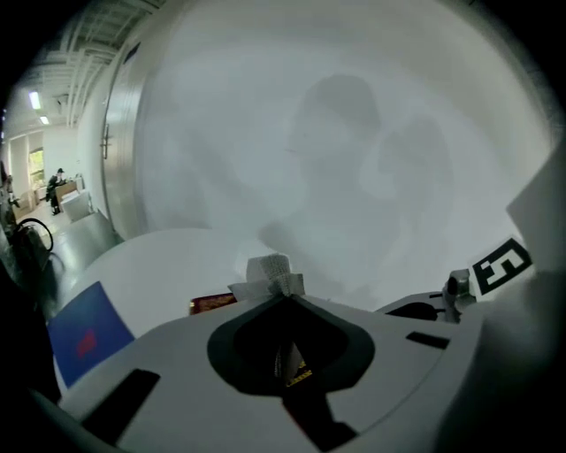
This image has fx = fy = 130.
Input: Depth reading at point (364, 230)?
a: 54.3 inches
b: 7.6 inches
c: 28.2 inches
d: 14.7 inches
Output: d
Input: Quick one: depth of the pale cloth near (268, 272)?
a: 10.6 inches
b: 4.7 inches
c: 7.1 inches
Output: b
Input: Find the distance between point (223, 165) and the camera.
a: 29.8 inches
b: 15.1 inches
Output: b
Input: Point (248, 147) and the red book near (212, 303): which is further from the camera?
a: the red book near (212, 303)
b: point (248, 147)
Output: b
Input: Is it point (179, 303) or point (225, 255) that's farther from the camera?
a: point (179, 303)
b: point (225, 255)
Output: b
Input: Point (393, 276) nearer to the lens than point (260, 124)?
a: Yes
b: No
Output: b
